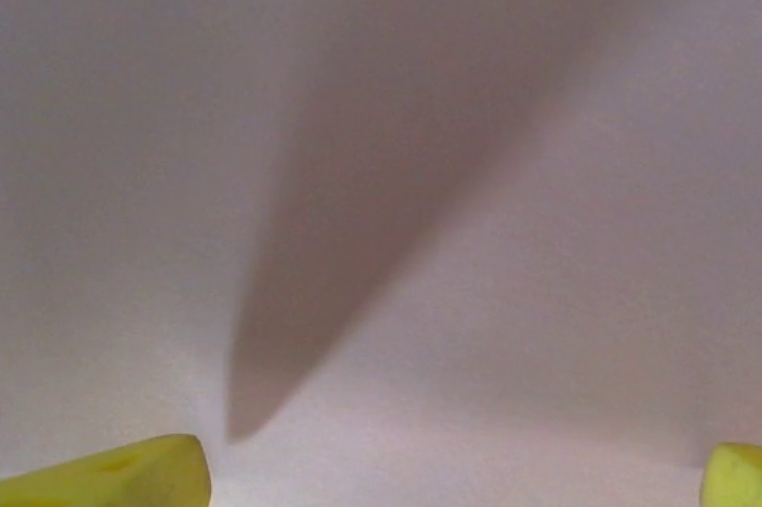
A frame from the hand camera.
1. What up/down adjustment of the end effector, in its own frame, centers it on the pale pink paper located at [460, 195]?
1.7 inches up
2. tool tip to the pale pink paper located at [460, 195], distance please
1.8 inches
